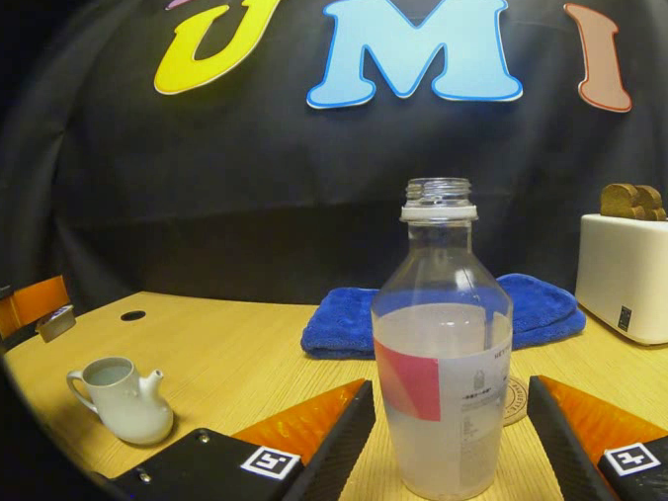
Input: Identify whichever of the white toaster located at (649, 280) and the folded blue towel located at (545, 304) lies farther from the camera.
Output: The folded blue towel.
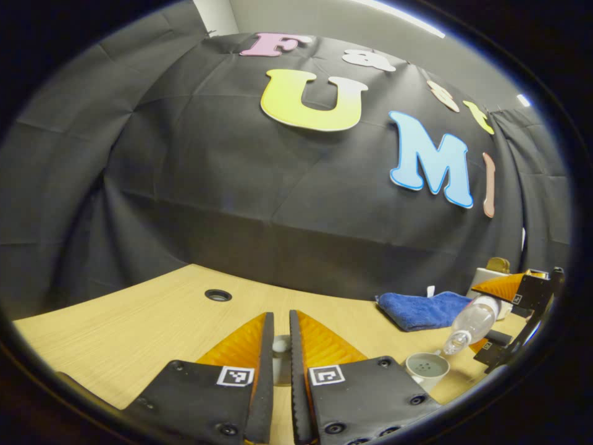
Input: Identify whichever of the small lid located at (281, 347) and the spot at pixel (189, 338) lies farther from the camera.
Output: The spot at pixel (189, 338).
